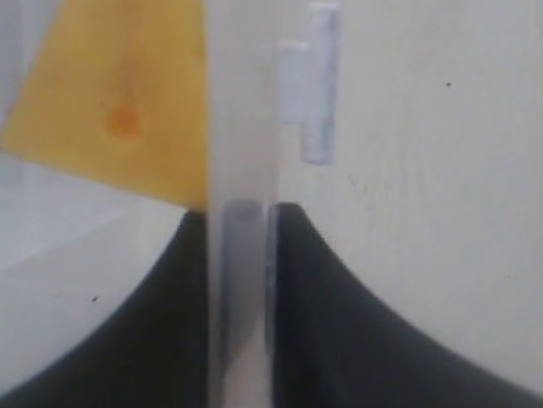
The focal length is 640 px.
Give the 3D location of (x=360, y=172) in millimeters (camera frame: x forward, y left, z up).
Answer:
(286, -39, 14)

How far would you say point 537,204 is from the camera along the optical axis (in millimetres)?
258

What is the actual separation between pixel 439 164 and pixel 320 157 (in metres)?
0.05

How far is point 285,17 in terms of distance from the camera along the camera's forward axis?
0.921 feet

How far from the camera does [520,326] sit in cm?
27.3

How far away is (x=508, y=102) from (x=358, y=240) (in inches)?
3.42

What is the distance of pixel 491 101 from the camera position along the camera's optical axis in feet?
0.84

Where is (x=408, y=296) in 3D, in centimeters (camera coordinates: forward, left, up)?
(29.0, -5.9, -3.9)

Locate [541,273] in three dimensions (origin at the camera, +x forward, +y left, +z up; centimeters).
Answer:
(26.4, -10.5, -2.6)

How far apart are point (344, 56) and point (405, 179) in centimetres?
5.9

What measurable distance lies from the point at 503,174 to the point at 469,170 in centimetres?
1.3

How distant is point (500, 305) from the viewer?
0.27m

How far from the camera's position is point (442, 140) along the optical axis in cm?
26.7

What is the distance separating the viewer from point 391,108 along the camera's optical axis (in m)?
0.27

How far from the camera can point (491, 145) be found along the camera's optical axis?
26.0cm

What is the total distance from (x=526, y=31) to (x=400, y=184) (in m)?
0.08

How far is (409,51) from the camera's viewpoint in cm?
26.4

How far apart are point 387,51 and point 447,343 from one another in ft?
0.42
